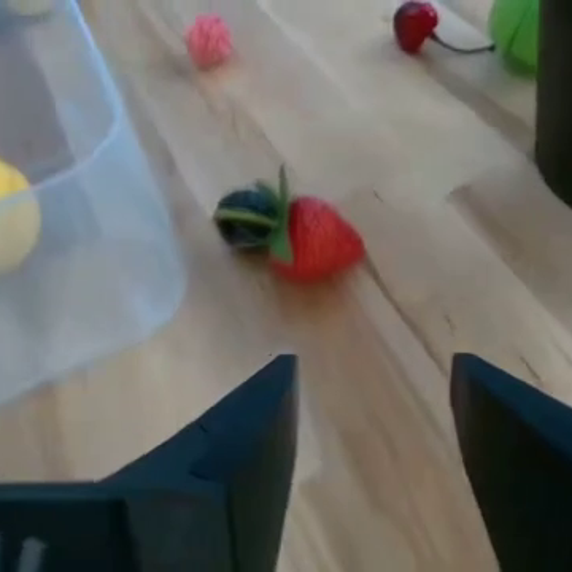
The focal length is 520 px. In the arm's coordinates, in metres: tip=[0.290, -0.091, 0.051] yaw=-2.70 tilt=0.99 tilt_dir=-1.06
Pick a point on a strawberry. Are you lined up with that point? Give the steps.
Strawberry: at (296, 229)
Spot straight below the gripper: (389, 470)
Offset right in the image ~ -0.029 m
Offset up in the image ~ 0.082 m
Image right, in the arm's axes = (cos(yaw), sin(yaw)) = (cos(-2.70), sin(-2.70)) = (-0.904, -0.427)
Image up, in the arm's axes = (-sin(yaw), cos(yaw)) = (0.427, -0.904)
Move = offset right * image right + offset up * image up = -0.029 * (-0.904, -0.427) + 0.082 * (0.427, -0.904) = (0.061, -0.062) m
New position = tip + move = (0.290, -0.091) + (0.061, -0.062) = (0.351, -0.153) m
Distance to move = sqrt(0.061**2 + (-0.062)**2) = 0.087 m
Lined up (within 0.02 m)? 0.087 >= 0.02, so no
